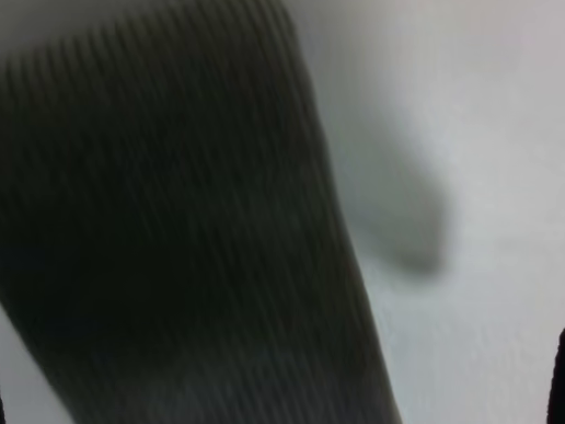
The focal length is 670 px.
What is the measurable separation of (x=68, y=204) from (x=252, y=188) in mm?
28

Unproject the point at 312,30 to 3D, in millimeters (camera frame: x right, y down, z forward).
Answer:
(5, -31, 116)

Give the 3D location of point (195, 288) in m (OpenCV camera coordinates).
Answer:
(-0.014, 0.013, 0.110)

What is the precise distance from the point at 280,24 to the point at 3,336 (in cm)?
7.7

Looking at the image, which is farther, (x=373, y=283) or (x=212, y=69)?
(x=373, y=283)

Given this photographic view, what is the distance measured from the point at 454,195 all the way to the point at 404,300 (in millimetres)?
25

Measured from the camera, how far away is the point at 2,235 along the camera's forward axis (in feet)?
0.331

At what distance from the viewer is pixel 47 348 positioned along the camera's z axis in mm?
111

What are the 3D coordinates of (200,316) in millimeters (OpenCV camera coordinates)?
(-14, 18, 113)

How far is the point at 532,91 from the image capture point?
0.132m

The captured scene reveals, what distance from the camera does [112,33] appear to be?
97 millimetres

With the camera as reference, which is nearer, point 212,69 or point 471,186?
point 212,69

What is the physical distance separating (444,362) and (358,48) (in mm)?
77

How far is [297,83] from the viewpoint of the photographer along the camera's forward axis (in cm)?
10.5

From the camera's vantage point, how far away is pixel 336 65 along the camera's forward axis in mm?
119

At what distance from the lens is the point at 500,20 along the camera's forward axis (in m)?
0.124

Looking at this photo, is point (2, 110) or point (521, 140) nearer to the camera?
point (2, 110)

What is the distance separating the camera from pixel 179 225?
0.106 metres

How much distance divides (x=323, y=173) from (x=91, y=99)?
1.52 inches

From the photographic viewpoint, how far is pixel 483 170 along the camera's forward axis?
137 mm
